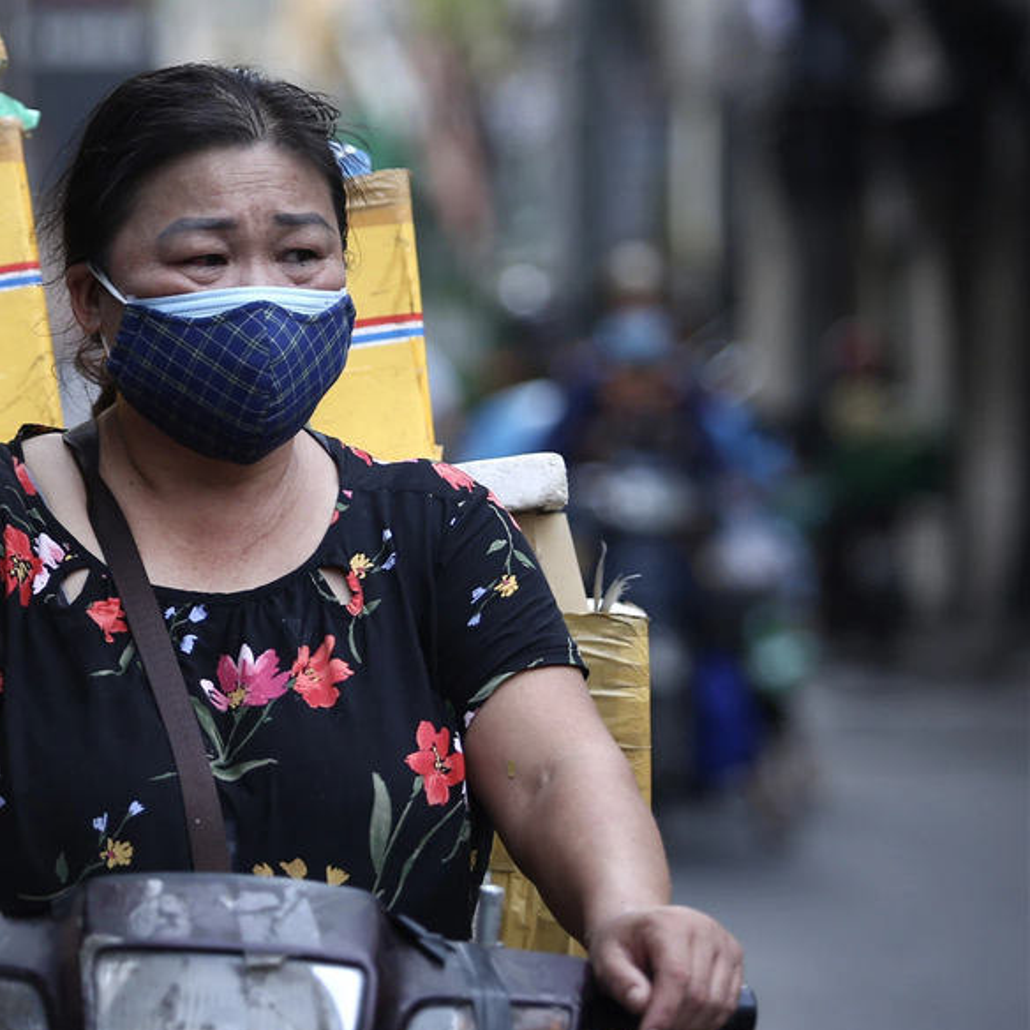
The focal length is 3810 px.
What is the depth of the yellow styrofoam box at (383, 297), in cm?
483.6
